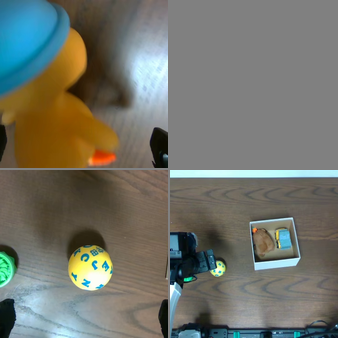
Quick one: lateral offset from the jaws to the duck near (x=54, y=126)? Reply in plain English. My estimate is 0.011 m left.
